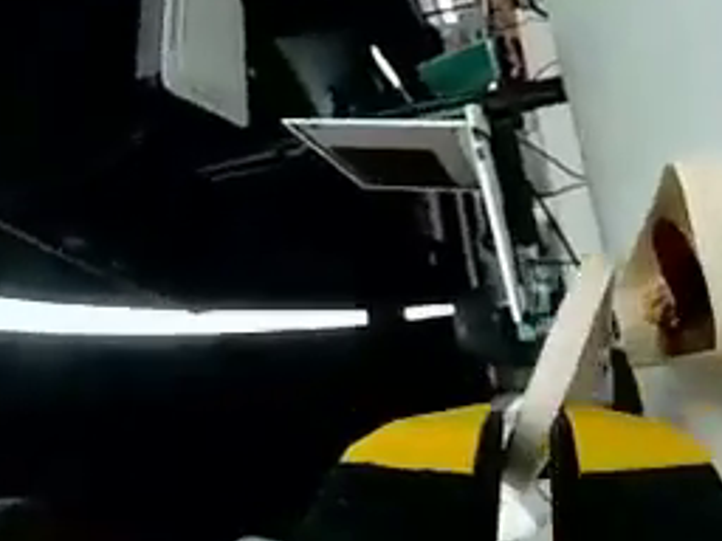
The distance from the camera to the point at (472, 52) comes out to 1.8 m.
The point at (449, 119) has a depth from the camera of 0.7 m.
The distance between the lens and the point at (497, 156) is 0.7 m.
